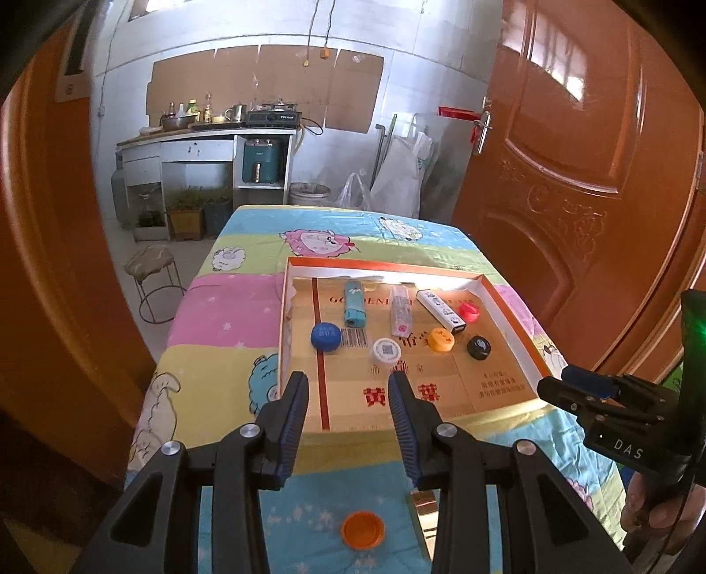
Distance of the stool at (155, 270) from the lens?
0.913 m
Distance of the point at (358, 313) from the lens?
0.294 m
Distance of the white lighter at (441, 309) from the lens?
0.331 m
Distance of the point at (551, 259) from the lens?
0.578 m
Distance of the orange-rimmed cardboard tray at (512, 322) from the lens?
0.325 m
